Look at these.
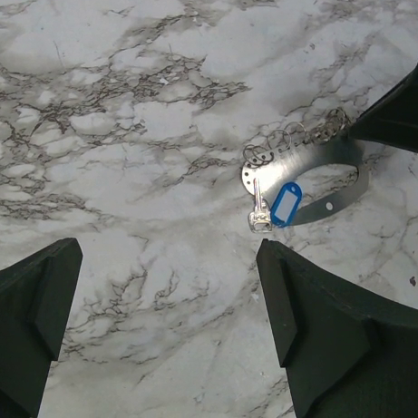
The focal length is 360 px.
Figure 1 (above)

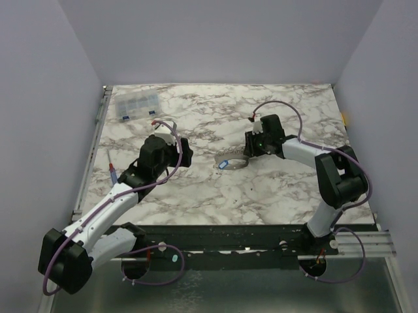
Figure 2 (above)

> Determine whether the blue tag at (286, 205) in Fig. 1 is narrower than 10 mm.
nope
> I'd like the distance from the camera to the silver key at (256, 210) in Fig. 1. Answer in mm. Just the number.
337
